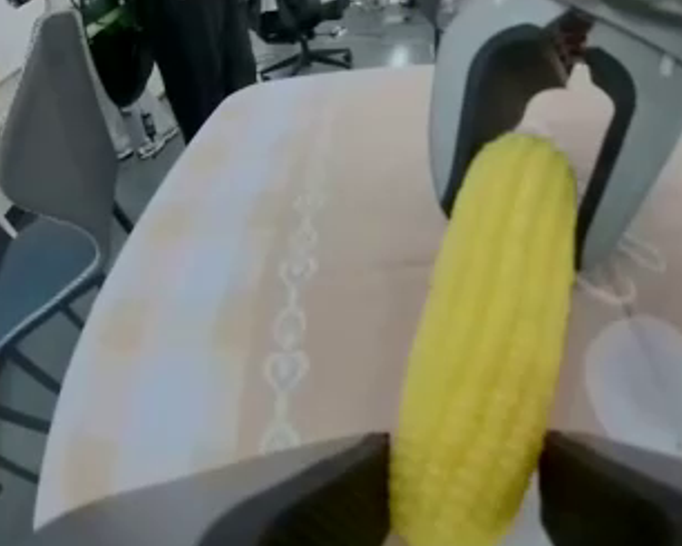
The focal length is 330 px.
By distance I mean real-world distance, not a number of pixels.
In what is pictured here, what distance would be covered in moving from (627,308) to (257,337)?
0.566 feet

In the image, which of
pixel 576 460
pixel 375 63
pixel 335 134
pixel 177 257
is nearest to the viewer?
pixel 576 460

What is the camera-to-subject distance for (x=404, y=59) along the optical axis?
2.131m

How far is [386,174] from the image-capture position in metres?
0.208

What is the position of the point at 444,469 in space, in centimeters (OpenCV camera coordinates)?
(2.9, 6.2, 9.2)

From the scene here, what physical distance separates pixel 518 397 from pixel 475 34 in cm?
14.2

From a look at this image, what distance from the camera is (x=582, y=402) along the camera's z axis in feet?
0.330

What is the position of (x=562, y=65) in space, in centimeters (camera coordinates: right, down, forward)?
(10.4, -10.8, 12.6)

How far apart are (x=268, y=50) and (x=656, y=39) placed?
291.6 cm

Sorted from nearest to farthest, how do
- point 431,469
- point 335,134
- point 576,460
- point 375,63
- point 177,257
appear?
point 576,460 → point 431,469 → point 177,257 → point 335,134 → point 375,63

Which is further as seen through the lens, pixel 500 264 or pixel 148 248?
pixel 148 248

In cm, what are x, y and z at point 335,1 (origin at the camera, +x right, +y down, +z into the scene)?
(-13.9, -160.4, 172.3)

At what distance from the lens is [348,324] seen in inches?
5.85

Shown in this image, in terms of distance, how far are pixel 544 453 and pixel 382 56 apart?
2.696m

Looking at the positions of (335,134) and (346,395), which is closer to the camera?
(346,395)

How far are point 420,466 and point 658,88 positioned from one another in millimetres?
151

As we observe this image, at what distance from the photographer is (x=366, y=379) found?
0.431 feet

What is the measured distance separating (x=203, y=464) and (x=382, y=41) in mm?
3075

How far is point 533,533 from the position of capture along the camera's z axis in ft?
0.267

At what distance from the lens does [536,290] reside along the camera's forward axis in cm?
9.0

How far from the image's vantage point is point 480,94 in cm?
12.4

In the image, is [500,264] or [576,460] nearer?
[576,460]

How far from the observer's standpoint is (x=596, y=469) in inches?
2.16
